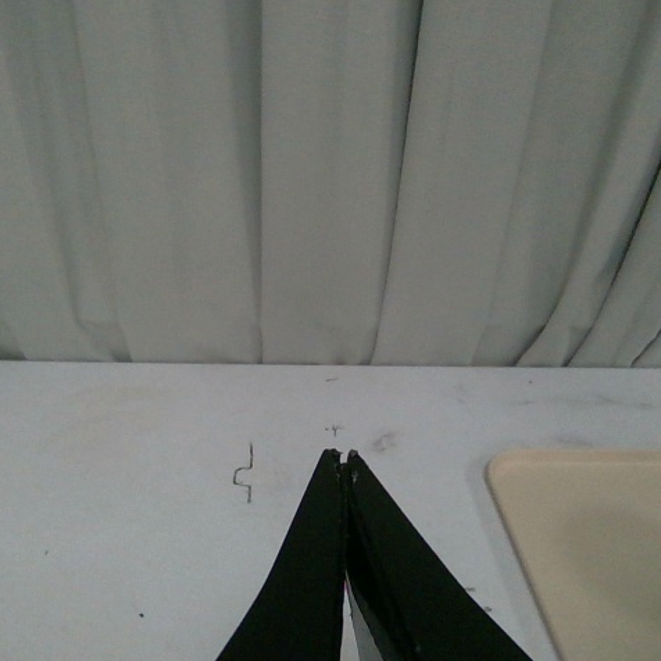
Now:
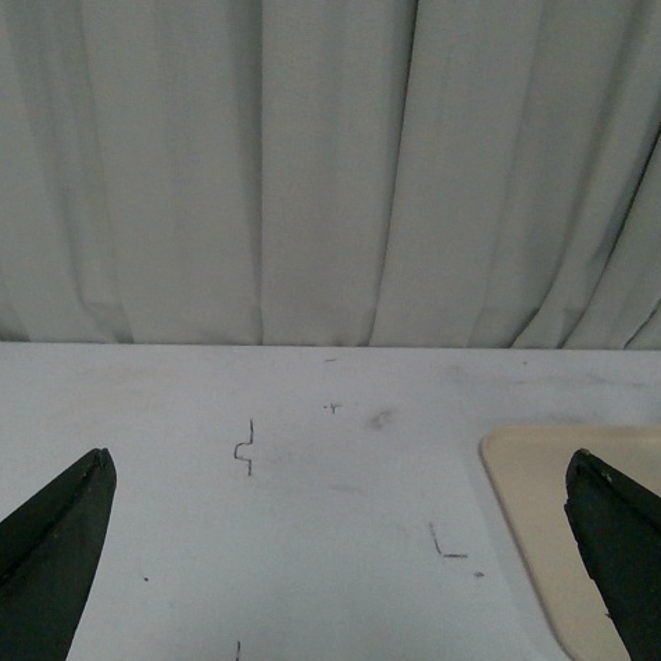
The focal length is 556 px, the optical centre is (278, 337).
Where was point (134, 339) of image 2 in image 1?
[131, 358]
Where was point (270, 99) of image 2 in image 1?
[269, 116]
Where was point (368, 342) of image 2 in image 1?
[370, 360]
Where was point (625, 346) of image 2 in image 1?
[632, 364]
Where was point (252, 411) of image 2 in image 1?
[251, 434]
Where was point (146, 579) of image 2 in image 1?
[141, 615]
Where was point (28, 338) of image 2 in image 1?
[23, 356]
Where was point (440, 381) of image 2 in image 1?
[444, 401]
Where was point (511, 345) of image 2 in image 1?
[516, 363]
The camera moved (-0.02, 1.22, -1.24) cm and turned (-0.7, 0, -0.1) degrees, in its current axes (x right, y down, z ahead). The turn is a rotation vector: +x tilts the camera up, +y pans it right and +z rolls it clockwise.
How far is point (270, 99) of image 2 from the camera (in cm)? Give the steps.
In image 1: (269, 116)
Lens distortion: small
Corrected for the turn = (269, 116) rotated by (0.7, 0, 0.1) degrees = (269, 108)
Parallax in y = 108 - 99 = 9 px, too small to triangulate
Depth ≈ 45.3 cm
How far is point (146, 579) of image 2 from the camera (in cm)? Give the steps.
In image 1: (141, 615)
Lens distortion: small
Corrected for the turn = (141, 615) rotated by (0.7, 0, 0.1) degrees = (141, 606)
Parallax in y = 606 - 579 = 27 px
Pixels from centre = 606 - 337 = 269 px
Depth = (focal length · move down - pixels from centre · move ahead) / parallax = (556 · 1.22 - 269 · (-1.24)) / 27 = (678.32 - (-333.56)) / 27 = 1011.88 / 27 = 37.5 cm
